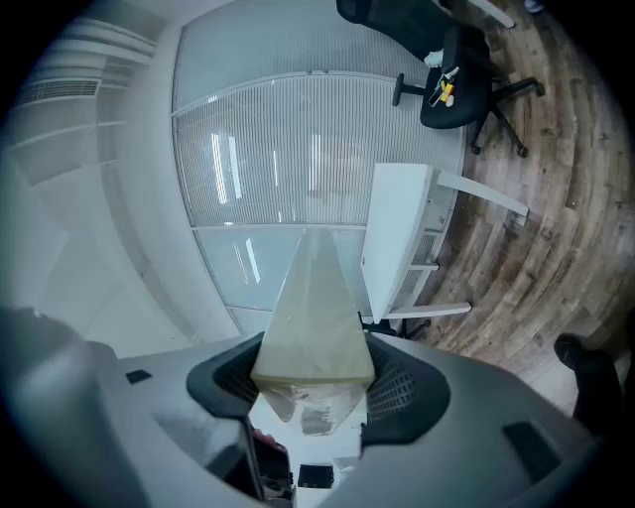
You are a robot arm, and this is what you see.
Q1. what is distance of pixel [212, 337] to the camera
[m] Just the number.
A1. 2.082

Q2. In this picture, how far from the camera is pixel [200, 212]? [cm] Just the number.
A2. 107.5

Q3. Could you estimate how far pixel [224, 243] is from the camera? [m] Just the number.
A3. 1.206

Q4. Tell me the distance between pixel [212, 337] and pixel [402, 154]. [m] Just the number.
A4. 3.406

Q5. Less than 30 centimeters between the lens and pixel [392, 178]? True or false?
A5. false

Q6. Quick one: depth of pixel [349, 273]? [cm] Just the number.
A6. 129.0

